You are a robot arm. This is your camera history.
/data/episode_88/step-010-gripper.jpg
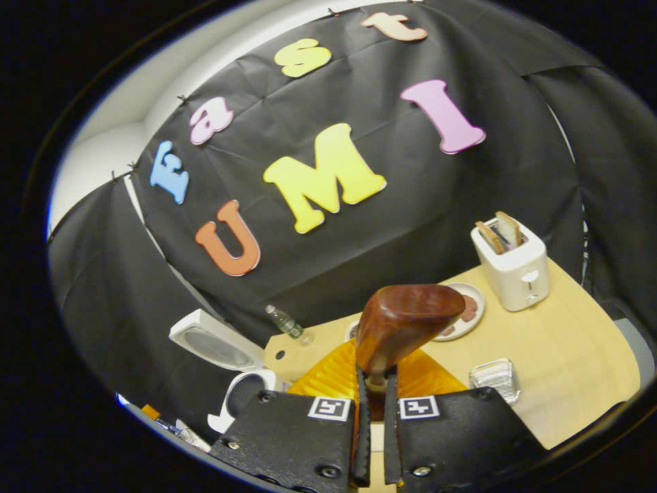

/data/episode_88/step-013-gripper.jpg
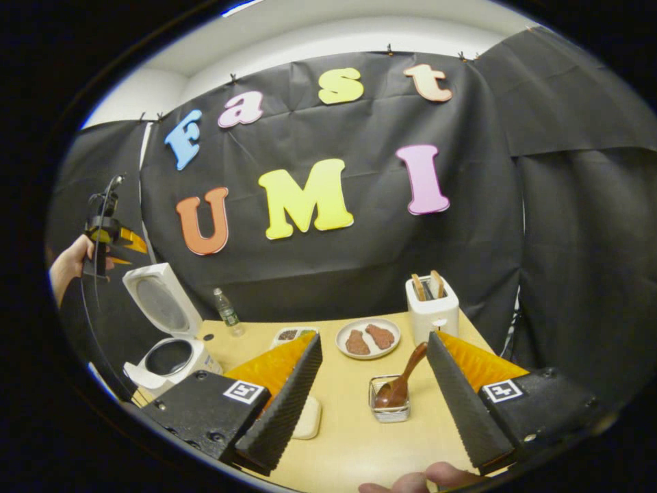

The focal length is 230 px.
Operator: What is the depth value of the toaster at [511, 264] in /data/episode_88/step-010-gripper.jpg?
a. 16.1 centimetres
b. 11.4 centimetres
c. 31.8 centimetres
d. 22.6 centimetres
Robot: c
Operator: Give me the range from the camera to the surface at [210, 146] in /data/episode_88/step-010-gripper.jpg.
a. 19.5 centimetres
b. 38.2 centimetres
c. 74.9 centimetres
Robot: c
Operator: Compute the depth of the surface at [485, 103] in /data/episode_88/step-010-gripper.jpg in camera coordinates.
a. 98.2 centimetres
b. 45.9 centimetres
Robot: b
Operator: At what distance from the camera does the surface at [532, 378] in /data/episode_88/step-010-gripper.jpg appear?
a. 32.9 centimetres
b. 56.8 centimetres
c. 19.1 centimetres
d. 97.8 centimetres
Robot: c
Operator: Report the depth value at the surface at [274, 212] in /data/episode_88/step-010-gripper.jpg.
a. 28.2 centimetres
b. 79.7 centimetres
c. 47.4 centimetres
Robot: b
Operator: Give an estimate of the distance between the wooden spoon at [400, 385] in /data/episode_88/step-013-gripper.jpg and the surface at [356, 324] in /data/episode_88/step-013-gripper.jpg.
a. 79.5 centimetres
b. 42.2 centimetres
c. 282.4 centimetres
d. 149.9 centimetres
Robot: b
